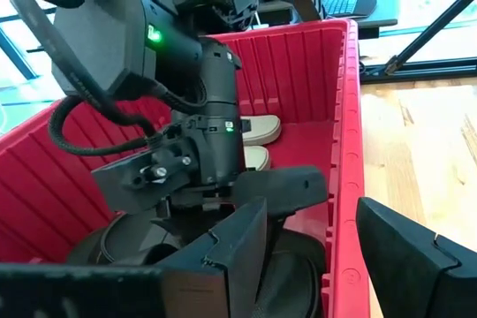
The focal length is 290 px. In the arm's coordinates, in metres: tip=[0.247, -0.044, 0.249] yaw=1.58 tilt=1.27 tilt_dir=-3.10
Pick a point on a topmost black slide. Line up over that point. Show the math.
Topmost black slide: pixel (293, 274)
Spot straight below the gripper: below the image
Offset right in the image: about -0.016 m
Offset up in the image: about 0.061 m
Image right, in the arm's axes = (cos(yaw), sin(yaw)) = (cos(1.58), sin(1.58)) = (-0.009, 1.000)
Image up, in the arm's axes = (-sin(yaw), cos(yaw)) = (-1.000, -0.009)
Move = offset right * image right + offset up * image up = -0.016 * (-0.009, 1.000) + 0.061 * (-1.000, -0.009) = (-0.061, -0.017) m
Goal = tip + move = (0.247, -0.044) + (-0.061, -0.017) = (0.186, -0.061) m
Length of the move = sqrt((-0.061)^2 + (-0.017)^2) = 0.063 m
Lined up before the move (within 0.02 m)? 0.063 >= 0.02, so no
